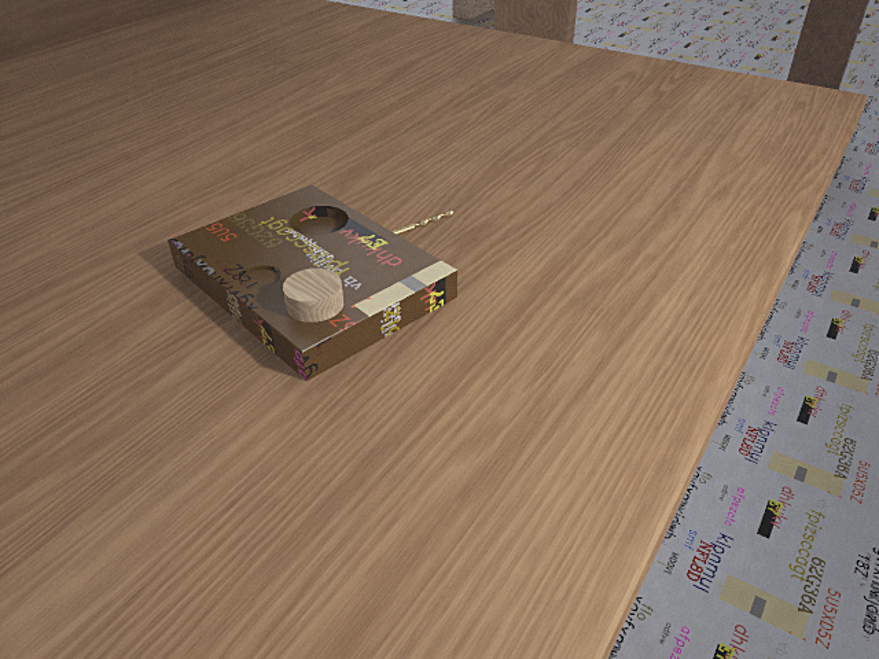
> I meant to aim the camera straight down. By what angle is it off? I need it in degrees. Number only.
51
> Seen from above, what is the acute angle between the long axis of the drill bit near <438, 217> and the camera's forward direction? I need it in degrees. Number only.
56
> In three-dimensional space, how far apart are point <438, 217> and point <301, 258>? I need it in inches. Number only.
4.4
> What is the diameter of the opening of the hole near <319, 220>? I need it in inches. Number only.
1.5
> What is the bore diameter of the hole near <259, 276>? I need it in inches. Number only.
0.9
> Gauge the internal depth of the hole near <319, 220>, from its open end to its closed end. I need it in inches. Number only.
0.3
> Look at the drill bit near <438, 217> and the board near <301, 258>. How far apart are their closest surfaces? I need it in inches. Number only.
0.3
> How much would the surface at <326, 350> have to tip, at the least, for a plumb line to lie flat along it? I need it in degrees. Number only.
0
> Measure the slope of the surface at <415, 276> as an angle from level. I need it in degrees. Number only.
0
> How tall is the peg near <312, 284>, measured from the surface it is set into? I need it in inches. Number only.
0.5
